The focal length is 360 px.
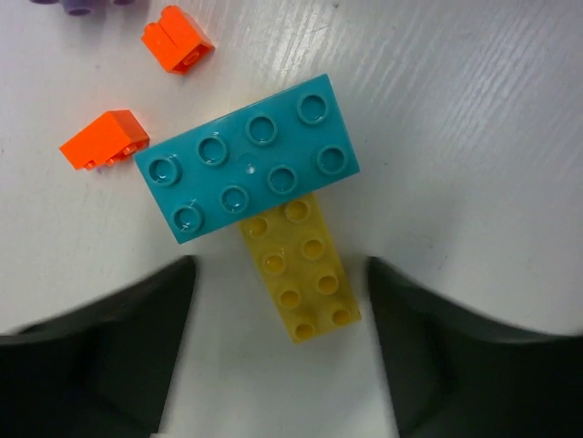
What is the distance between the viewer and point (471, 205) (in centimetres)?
14.0

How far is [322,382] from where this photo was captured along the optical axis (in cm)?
17.0

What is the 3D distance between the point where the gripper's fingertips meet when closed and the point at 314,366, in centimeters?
5.6

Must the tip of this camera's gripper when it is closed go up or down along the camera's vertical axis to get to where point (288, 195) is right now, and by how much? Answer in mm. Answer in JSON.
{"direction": "up", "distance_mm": 25}

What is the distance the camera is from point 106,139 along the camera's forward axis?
0.123 meters

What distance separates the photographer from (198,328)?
16.3 centimetres

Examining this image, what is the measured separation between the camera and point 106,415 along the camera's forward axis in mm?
79

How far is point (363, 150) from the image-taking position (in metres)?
0.134

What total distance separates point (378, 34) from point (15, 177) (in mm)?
152

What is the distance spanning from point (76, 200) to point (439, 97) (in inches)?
5.82

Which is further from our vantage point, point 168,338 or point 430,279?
point 430,279

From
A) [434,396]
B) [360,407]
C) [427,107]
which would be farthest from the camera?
[360,407]

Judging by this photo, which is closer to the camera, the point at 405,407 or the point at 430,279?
the point at 405,407

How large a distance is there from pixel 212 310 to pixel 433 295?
0.325 ft

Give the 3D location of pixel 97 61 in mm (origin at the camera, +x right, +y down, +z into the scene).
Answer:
(-72, -59, 128)

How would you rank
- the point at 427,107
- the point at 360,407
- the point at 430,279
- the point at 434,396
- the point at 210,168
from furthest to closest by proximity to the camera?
the point at 360,407 > the point at 430,279 > the point at 427,107 > the point at 210,168 > the point at 434,396

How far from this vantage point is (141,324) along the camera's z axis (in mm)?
97

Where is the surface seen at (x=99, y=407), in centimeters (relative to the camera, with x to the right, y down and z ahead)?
(-4.2, 4.0, 7.6)

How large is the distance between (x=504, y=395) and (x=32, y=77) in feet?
0.561

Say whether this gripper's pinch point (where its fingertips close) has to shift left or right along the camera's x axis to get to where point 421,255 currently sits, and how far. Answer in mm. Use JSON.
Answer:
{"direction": "right", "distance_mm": 59}

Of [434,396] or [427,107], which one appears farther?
[427,107]

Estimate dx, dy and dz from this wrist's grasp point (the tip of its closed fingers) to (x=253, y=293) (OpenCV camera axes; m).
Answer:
(-0.012, 0.014, 0.007)

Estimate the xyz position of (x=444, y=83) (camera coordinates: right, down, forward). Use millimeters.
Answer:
(54, -50, 126)

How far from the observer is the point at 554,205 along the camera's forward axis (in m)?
0.138

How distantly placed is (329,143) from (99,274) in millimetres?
118

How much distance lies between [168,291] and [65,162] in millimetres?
73

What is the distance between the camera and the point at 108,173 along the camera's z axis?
14.1 centimetres
